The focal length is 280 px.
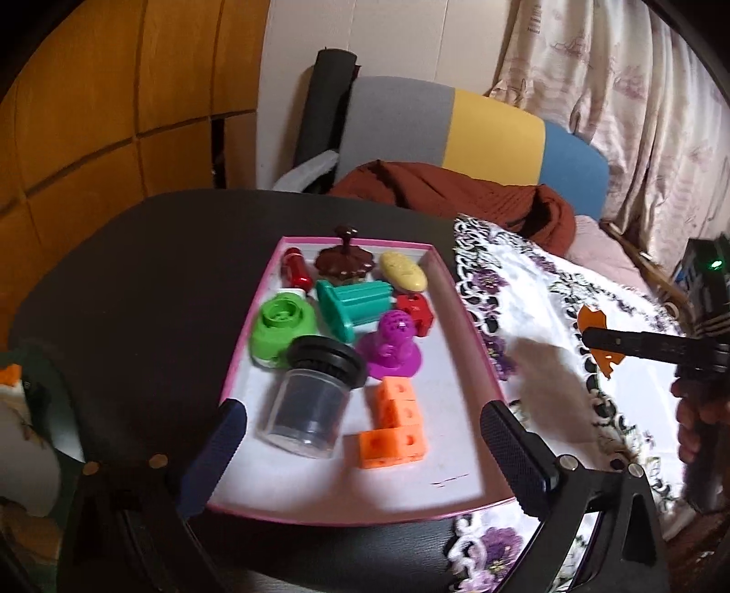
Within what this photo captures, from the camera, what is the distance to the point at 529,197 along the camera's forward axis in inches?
28.50

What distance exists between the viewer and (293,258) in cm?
30.1

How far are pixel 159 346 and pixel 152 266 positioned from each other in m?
0.16

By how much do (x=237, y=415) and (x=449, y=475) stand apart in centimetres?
14.5

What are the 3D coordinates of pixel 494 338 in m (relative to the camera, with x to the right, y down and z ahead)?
(0.139, 0.020, 0.272)

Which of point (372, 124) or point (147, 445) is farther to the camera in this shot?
point (372, 124)

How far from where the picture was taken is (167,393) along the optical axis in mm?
187

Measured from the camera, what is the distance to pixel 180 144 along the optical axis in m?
0.66

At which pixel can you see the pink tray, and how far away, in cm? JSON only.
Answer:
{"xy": [484, 361], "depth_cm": 21.0}

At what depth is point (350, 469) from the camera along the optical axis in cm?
16.4

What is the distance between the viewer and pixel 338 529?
13.5 centimetres

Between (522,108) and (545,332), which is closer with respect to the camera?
(545,332)

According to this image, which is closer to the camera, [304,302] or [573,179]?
[304,302]

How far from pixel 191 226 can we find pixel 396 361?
409mm

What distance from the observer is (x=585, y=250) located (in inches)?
25.36

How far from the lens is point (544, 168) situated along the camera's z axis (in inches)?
31.31

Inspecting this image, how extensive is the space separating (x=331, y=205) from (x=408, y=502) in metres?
0.47

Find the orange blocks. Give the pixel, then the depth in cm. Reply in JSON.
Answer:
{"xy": [395, 424], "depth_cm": 17.1}

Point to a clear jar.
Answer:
(306, 411)

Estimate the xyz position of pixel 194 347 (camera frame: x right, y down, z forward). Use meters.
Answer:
(-0.155, 0.026, 0.225)
